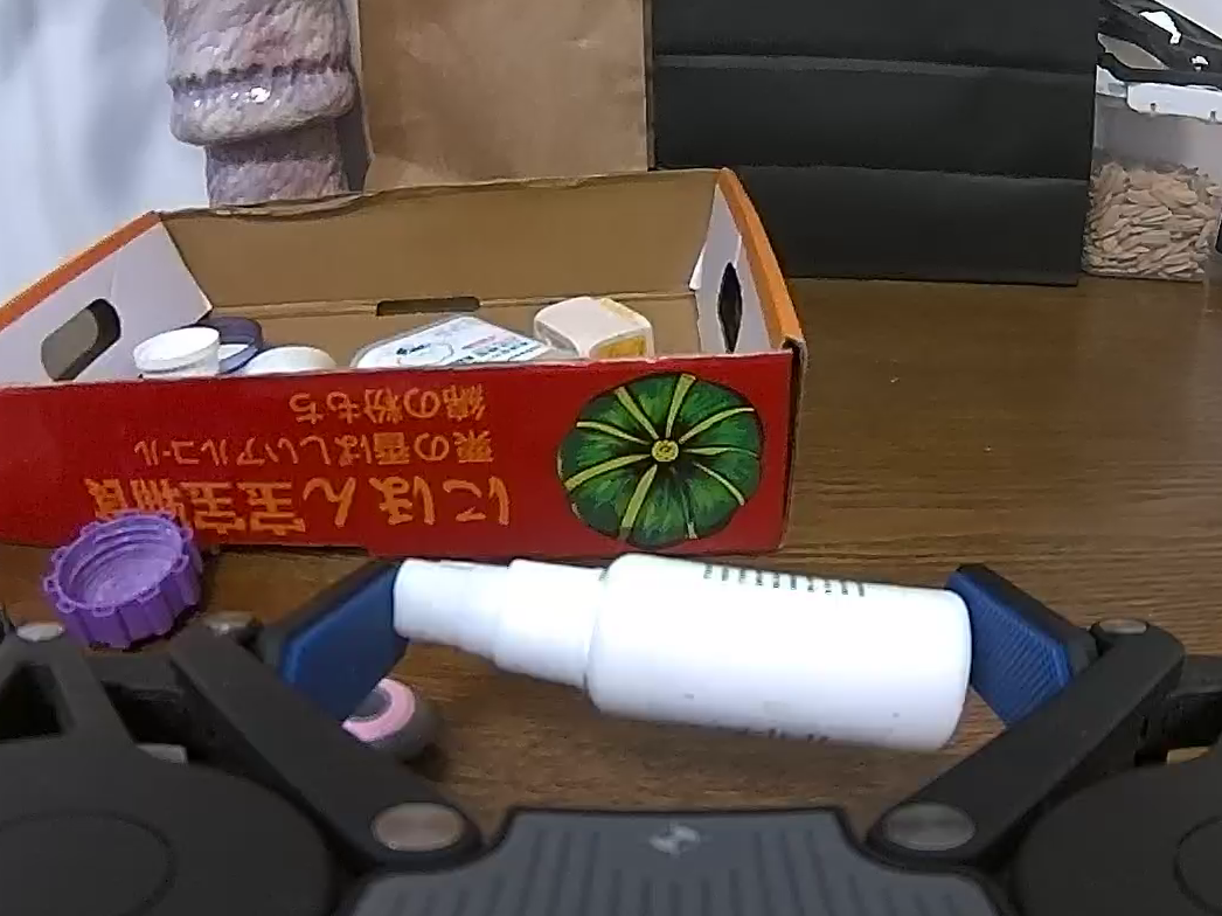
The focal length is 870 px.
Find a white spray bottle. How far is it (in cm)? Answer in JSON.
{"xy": [710, 645], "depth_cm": 11.7}
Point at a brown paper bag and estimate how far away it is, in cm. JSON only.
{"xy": [501, 13], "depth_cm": 50.2}
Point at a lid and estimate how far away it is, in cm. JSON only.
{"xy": [120, 574], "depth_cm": 22.3}
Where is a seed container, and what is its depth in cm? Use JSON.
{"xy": [1160, 179], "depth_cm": 46.1}
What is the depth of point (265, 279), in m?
0.453
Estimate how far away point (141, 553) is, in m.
0.232
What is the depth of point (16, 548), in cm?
25.8
